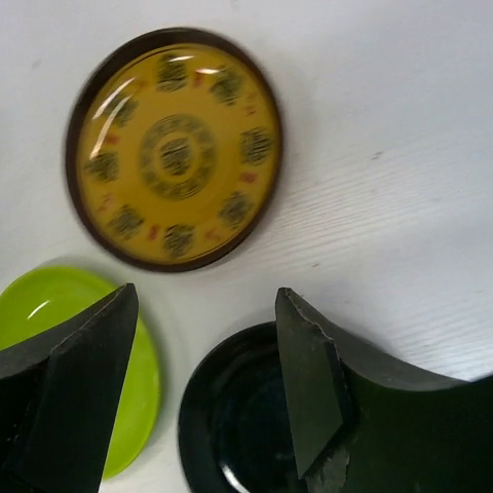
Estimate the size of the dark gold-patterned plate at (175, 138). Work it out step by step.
True span: about 14.9 cm
Edges: (120, 258), (228, 41)
Span in pixels = sqrt((228 - 120)^2 + (258 - 41)^2) = 242 px
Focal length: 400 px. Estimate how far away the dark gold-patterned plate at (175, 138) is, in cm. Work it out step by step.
Depth = focal length * true span / span in pixels = 400 * 14.9 / 242 = 24.6 cm
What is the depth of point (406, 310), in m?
0.221
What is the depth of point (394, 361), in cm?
8.4
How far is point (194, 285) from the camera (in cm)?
26.0
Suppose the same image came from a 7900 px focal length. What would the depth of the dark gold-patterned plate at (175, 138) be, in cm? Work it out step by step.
Depth = focal length * true span / span in pixels = 7900 * 14.9 / 242 = 486.4 cm
